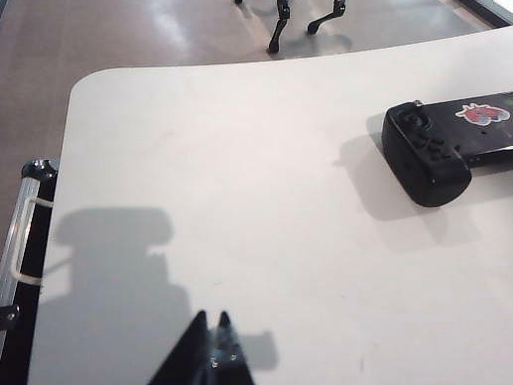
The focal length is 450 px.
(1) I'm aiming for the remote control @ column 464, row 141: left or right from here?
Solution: right
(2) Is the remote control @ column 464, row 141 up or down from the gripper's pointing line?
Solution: down
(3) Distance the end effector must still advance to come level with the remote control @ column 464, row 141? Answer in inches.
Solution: about 11.9 inches
